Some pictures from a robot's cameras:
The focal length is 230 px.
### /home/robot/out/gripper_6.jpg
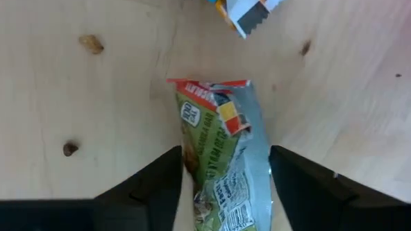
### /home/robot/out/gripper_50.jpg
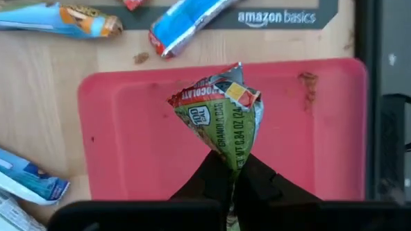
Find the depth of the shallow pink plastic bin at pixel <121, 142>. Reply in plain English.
I'd estimate 25 centimetres.
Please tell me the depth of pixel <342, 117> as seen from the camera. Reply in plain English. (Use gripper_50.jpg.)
The camera is 25 centimetres from pixel <342, 117>.
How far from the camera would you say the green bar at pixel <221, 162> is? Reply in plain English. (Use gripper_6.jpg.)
Close to 9 centimetres.
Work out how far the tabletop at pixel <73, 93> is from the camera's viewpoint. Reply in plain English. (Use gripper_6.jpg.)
Around 10 centimetres.
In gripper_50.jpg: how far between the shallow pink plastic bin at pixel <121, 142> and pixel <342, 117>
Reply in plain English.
Somewhere around 25 centimetres.
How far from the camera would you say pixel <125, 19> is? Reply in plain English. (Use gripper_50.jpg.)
Its depth is about 24 centimetres.
